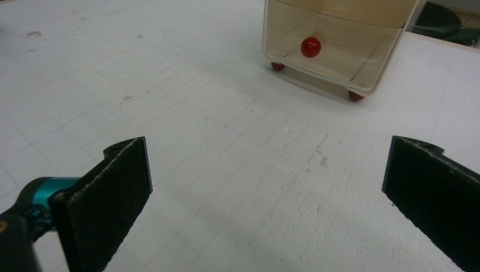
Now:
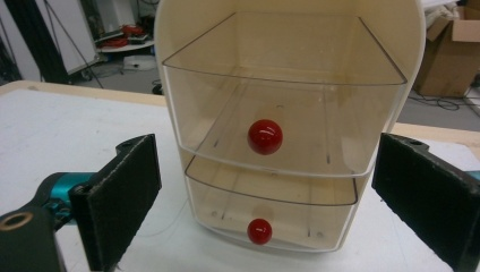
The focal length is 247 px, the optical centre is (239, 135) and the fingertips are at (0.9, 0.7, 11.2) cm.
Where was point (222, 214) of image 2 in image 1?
[284, 55]
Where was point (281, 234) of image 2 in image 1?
[328, 75]
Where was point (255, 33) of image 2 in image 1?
out of view
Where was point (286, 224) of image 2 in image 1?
[334, 72]
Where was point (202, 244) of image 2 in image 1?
[263, 75]
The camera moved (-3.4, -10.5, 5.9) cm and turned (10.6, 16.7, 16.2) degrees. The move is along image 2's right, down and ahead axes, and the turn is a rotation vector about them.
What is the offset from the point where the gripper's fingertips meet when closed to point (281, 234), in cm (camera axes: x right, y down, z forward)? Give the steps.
Same point in image 1: (328, 75)
Lens distortion: small
Corrected for the turn = (328, 75) rotated by (-10.6, -16.7, -16.2) degrees = (239, 113)
Disparity in y = 113 - 234 = -121 px
Pixels from centre = 113 - 135 = -22 px
Depth = (focal length * move down - pixels from centre * move ahead) / disparity = (247 * (-10.5) - (-22) * 5.9) / (-121) = (-2593.5 - (-129.8)) / (-121) = -2463.7 / (-121) = 20.4 cm
Right of the camera = (x - centre x) * depth / focal length = (281 - 239) * 20.4 / 247 = 3.5 cm
Down from the camera = (y - centre y) * depth / focal length = (234 - 135) * 20.4 / 247 = 8.2 cm
Offset = (right, down, depth) - fingertips = (3.5, 8.2, 20.4) - (0.9, 0.7, 11.2) = (2.6, 7.5, 9.2) cm
Is that point where the fingertips would close? no
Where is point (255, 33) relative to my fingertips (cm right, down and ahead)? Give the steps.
Same point in image 1: out of view, so can't triangulate
Estimated depth: about 26.8 cm
Right of the camera = (x - centre x) * depth / focal length = (255 - 239) * 26.8 / 247 = 1.7 cm
Down from the camera = (y - centre y) * depth / focal length = (33 - 135) * 26.8 / 247 = -11.1 cm
Offset = (right, down, depth) - fingertips = (1.7, -11.1, 26.8) - (0.9, 0.7, 11.2) = (0.8, -11.8, 15.6) cm
Is that point where the fingertips would close? no
